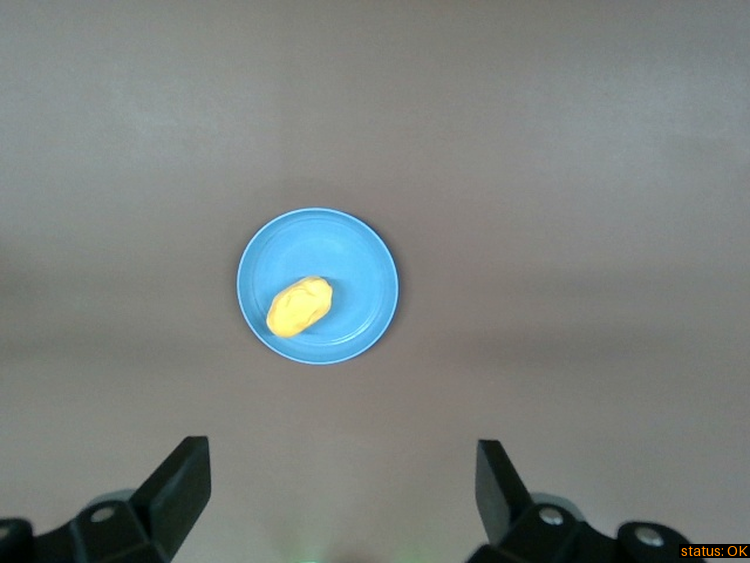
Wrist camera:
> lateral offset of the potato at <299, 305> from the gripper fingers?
7.8 cm to the left
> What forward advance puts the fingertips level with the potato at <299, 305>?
37.0 cm
